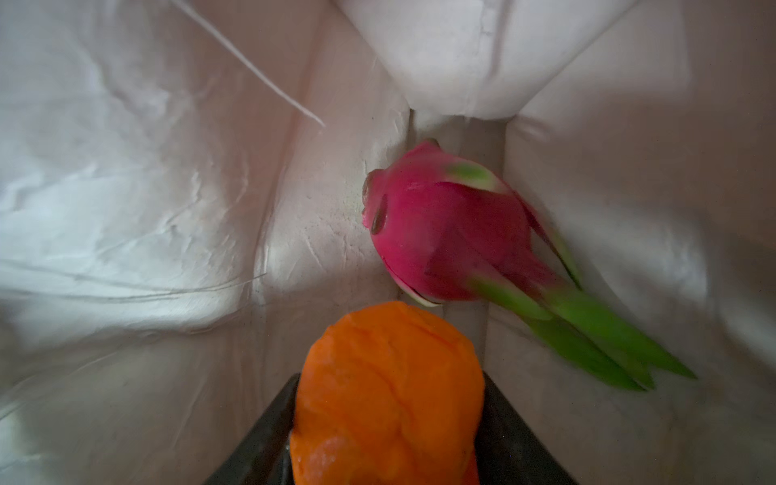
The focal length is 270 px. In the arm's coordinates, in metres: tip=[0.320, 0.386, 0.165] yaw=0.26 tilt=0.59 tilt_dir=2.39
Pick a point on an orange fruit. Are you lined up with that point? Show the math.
Orange fruit: pixel (386, 399)
Where the gripper would land: (380, 390)
Gap right in the image ≈ 0.009 m
Gap up in the image ≈ 0.010 m, after correcting for the viewing angle (in raw pixels, the point is below the landing spot)
Image right, in the arm's axes = (cos(yaw), sin(yaw)) = (cos(0.26), sin(0.26)) = (0.966, 0.257)
Image up, in the arm's axes = (-sin(yaw), cos(yaw)) = (-0.257, 0.966)
Move = gap right · image right + gap up · image up = 0.009 · (0.966, 0.257) + 0.010 · (-0.257, 0.966) = (0.006, 0.012) m
New position = tip + move = (0.320, 0.386) + (0.006, 0.012) = (0.326, 0.398) m
Length of the move = √(0.006² + 0.012²) = 0.013 m
Lined up (within 0.02 m)? 0.013 < 0.02, so yes
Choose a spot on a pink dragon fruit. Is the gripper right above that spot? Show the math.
Pink dragon fruit: pixel (449, 235)
Where the gripper would land: (380, 390)
Gap right in the image ≈ 0.018 m
Gap up in the image ≈ 0.052 m
Image right, in the arm's axes = (cos(yaw), sin(yaw)) = (cos(0.26), sin(0.26)) = (0.966, 0.257)
Image up, in the arm's axes = (-sin(yaw), cos(yaw)) = (-0.257, 0.966)
Move = gap right · image right + gap up · image up = 0.018 · (0.966, 0.257) + 0.052 · (-0.257, 0.966) = (0.004, 0.055) m
New position = tip + move = (0.320, 0.386) + (0.004, 0.055) = (0.324, 0.441) m
Length of the move = √(0.004² + 0.055²) = 0.055 m
Lined up (within 0.02 m)? 0.055 ≥ 0.02, so no
